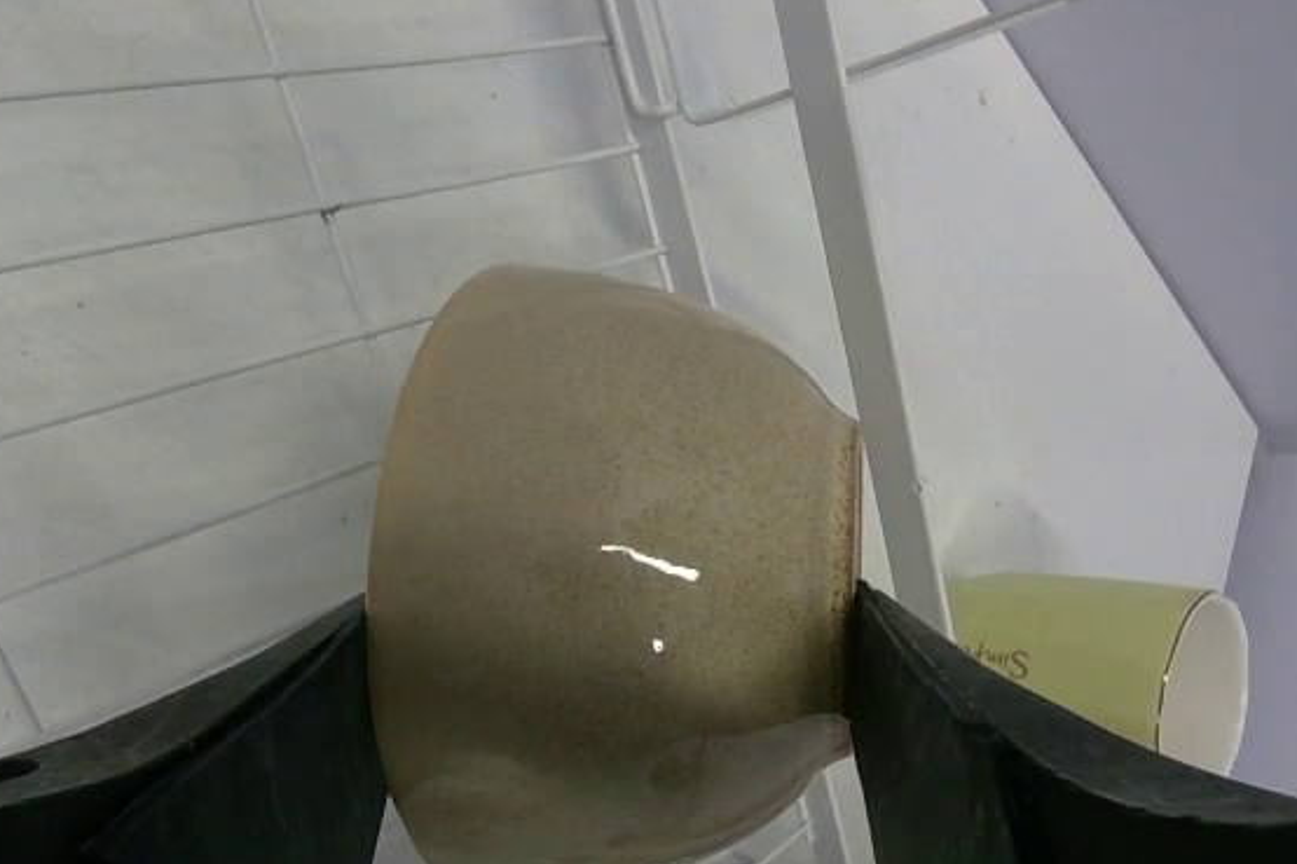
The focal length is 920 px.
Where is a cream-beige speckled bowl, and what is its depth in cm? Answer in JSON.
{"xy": [593, 616], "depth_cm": 12.1}
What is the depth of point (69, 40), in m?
0.20
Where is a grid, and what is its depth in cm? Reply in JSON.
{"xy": [125, 406], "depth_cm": 20.5}
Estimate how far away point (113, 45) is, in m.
0.20
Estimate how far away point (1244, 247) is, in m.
0.50
